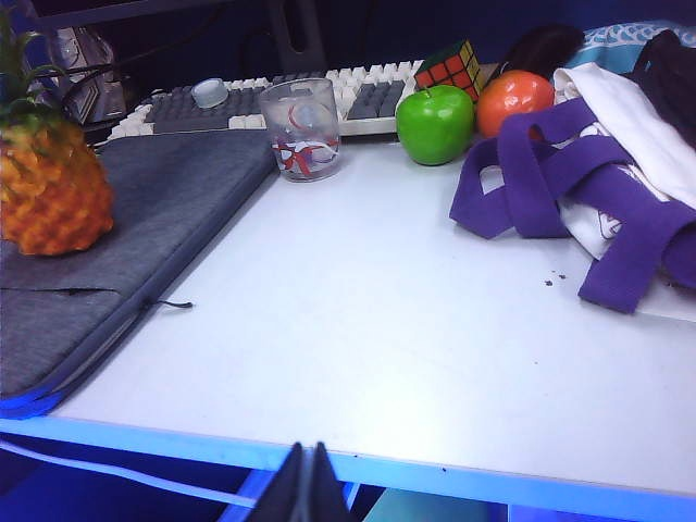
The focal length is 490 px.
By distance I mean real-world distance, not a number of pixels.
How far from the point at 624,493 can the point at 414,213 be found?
0.914 ft

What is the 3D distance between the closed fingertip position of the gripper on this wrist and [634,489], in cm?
19.6

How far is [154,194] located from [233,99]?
0.741 feet

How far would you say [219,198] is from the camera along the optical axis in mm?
481

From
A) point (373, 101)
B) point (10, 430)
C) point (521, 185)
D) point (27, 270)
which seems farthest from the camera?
point (373, 101)

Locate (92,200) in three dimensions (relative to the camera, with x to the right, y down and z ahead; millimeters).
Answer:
(-229, -52, 436)

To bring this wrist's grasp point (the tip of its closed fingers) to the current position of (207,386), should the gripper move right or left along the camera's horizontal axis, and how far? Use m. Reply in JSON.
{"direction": "left", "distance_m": 0.084}

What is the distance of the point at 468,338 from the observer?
0.311 metres

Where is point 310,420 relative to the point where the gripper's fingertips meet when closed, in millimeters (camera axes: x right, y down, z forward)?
(-16, 54, 184)

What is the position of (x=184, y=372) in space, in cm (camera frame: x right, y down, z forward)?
(-11.2, 7.5, 32.7)

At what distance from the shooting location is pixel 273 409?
29.0 centimetres

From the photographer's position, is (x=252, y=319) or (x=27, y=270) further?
(x=27, y=270)

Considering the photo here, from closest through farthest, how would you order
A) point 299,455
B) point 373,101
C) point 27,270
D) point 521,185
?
point 299,455 < point 521,185 < point 27,270 < point 373,101

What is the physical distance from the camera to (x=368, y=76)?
0.644 metres

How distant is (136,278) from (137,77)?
51.2cm

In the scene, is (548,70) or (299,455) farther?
(548,70)

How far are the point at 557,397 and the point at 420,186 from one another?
0.270 m

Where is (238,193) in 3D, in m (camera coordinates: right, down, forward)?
(-0.117, -0.067, 0.502)

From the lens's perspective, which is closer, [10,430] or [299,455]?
[299,455]

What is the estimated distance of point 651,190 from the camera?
12.69 inches

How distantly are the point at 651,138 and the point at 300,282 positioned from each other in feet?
0.942

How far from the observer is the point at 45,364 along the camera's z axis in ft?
1.029

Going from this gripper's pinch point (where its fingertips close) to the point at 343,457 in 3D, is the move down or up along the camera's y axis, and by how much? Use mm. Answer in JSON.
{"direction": "down", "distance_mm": 66}

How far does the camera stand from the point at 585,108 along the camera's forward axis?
389 mm

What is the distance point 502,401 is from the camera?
0.883 ft

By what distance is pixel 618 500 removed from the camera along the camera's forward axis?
0.713ft

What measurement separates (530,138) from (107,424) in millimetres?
349
